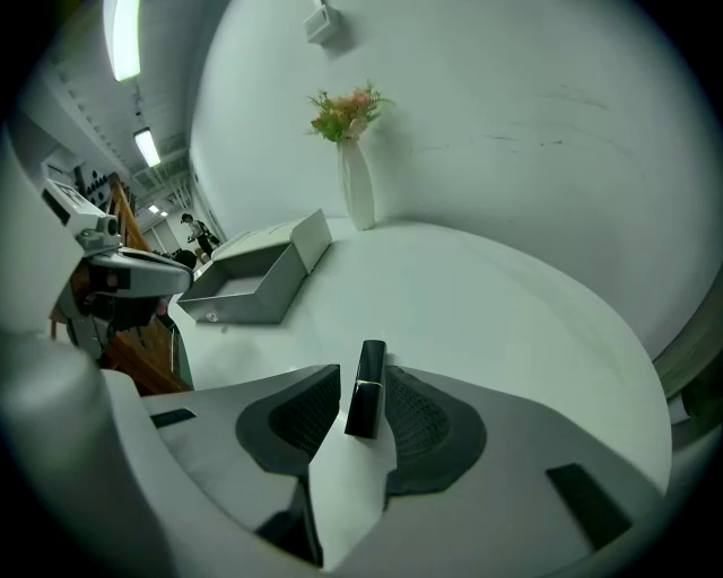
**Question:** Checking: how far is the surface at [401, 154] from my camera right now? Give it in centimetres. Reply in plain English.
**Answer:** From the viewpoint of this photo, the surface at [401, 154] is 32.8 centimetres away.

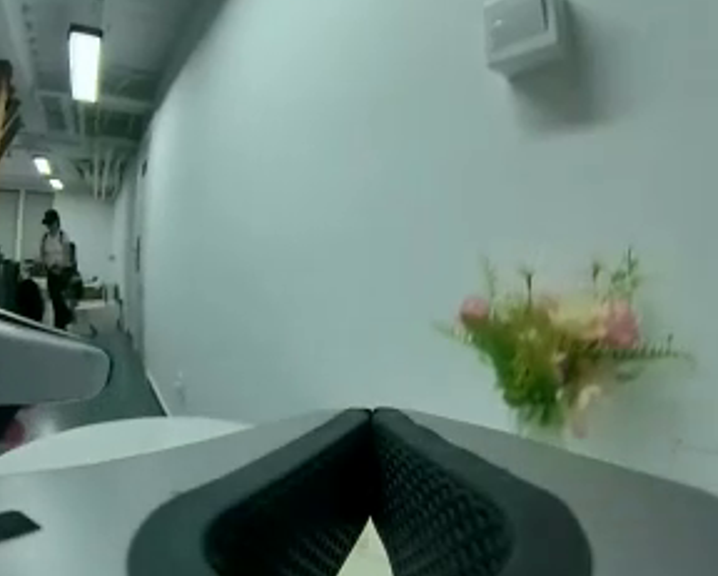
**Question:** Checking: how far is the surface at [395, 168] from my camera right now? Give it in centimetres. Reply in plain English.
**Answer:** From the viewpoint of this photo, the surface at [395, 168] is 54.8 centimetres away.

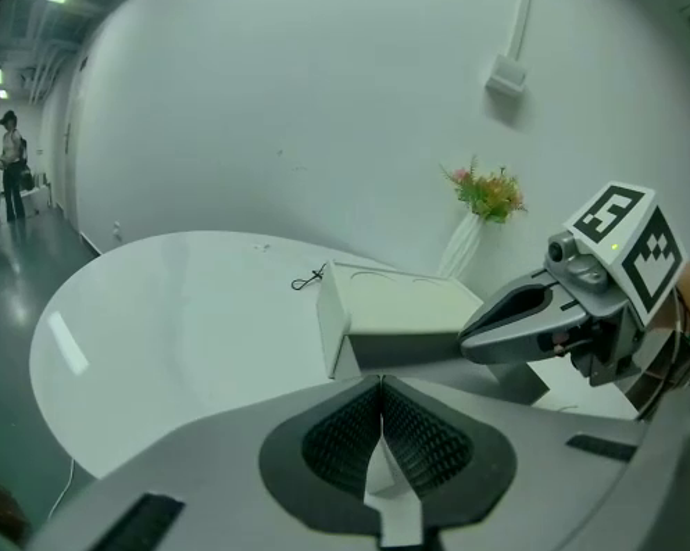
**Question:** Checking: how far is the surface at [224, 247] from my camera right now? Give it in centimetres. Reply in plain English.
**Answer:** From the viewpoint of this photo, the surface at [224, 247] is 42.1 centimetres away.

